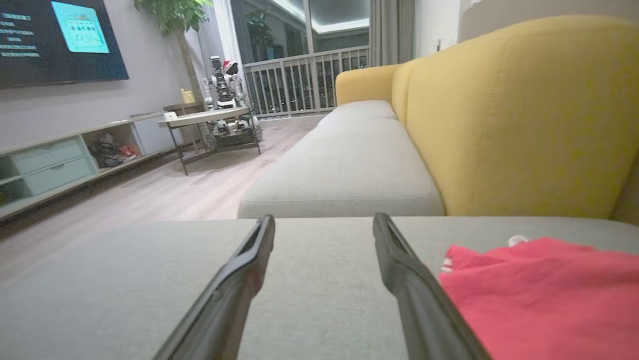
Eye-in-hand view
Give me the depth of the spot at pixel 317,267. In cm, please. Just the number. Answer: 32.8
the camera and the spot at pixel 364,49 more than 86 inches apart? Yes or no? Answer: Yes
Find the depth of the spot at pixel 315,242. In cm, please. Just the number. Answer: 38.3
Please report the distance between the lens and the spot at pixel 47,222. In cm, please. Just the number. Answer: 157.4
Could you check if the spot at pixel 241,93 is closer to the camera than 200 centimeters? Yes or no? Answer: No
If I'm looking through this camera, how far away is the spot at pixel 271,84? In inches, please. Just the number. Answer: 155.0
